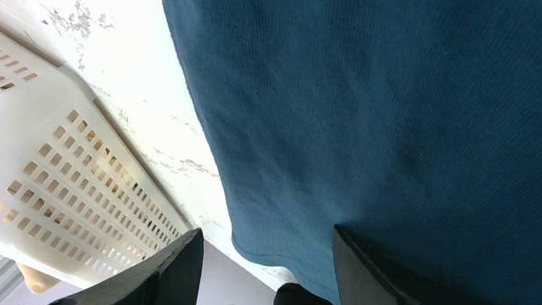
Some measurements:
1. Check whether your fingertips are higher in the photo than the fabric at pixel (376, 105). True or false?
false
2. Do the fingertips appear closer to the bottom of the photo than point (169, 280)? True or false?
false
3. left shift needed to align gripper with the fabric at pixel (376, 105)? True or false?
false
